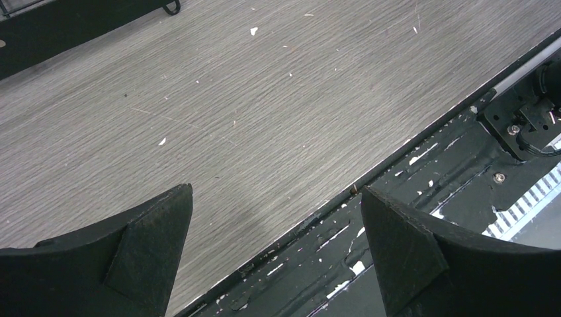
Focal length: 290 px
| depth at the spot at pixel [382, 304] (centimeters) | 25.7 |
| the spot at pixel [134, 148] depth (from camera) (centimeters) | 26.7 |
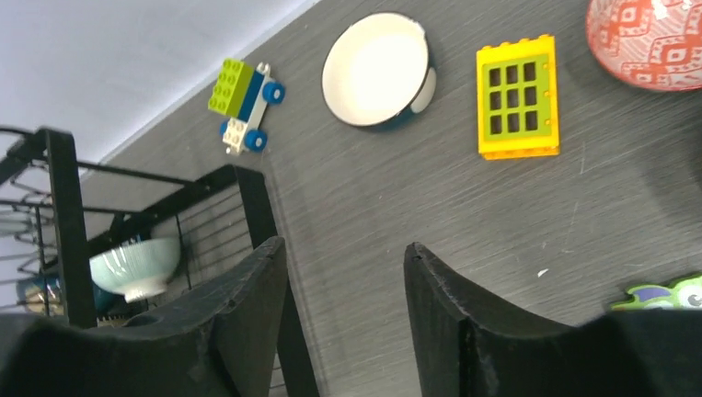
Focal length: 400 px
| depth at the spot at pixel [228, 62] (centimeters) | 46.4 |
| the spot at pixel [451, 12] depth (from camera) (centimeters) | 41.5 |
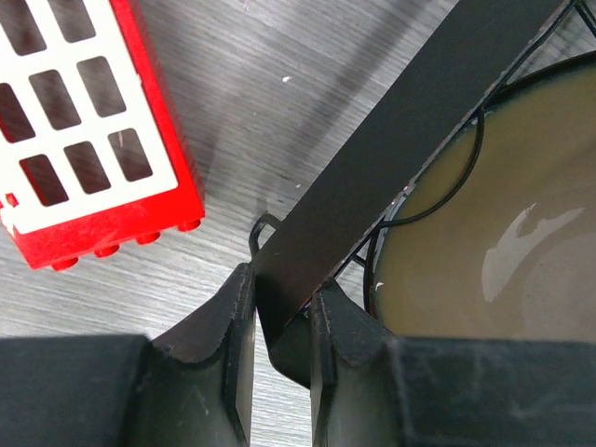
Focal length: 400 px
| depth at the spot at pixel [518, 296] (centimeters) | 16.3 |
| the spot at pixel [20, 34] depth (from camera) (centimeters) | 11.0 |
